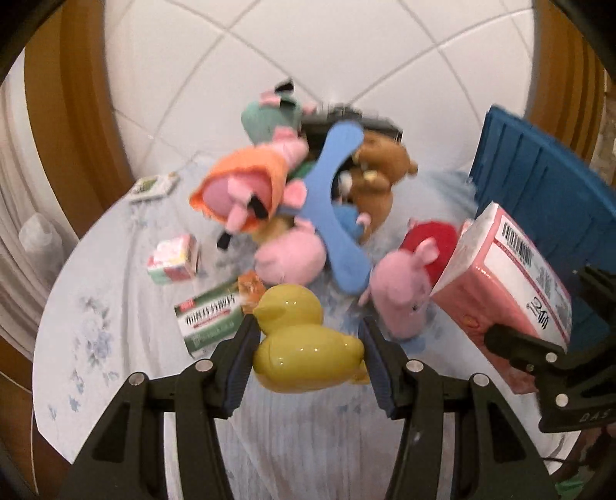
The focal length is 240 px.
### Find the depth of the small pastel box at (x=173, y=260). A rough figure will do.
35 centimetres.

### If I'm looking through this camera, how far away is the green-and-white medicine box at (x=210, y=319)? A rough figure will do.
30 centimetres.

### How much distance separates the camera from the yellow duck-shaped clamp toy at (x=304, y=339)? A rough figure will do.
10 centimetres.

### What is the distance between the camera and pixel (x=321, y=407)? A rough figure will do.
25 centimetres.

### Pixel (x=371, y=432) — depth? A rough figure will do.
22 centimetres.

